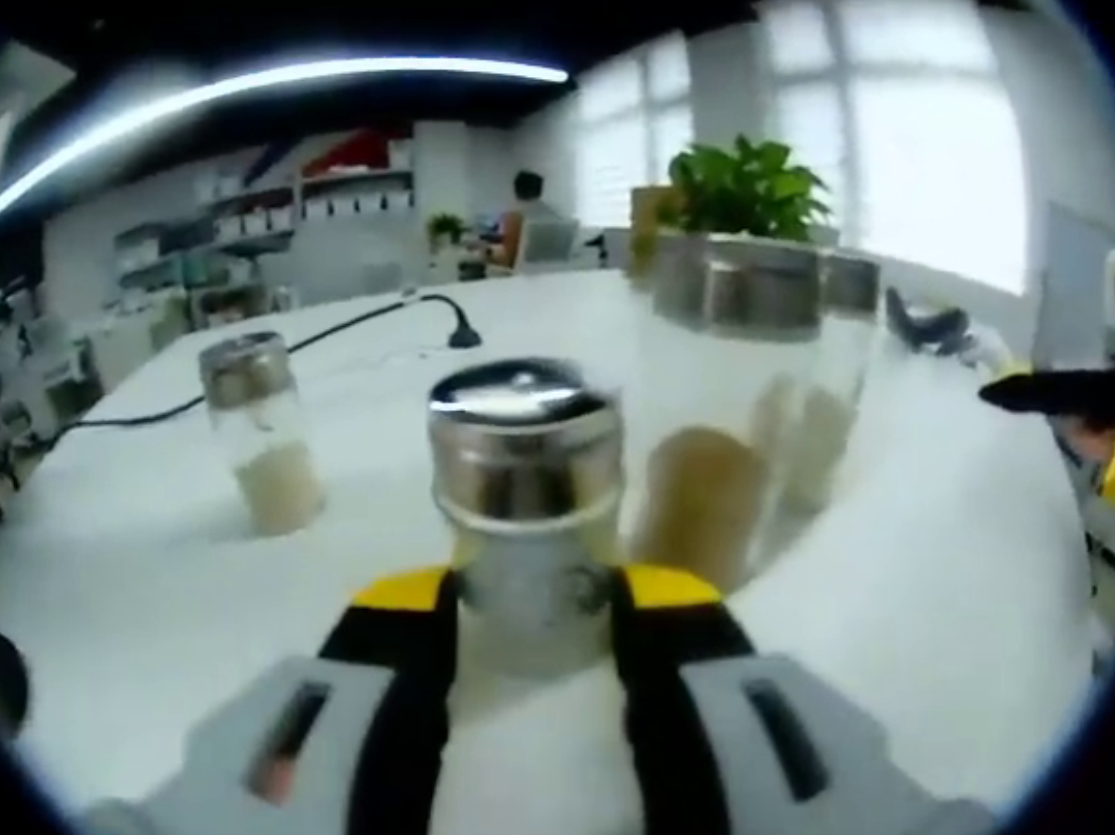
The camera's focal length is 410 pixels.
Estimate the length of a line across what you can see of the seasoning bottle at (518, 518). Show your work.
True size ≈ 3.5 cm
Endpoints: (448, 518), (615, 518)
Size in pixels = 615 − 448 = 167 px
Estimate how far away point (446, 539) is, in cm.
16.4
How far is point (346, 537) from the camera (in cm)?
16.1
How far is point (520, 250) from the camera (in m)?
2.386
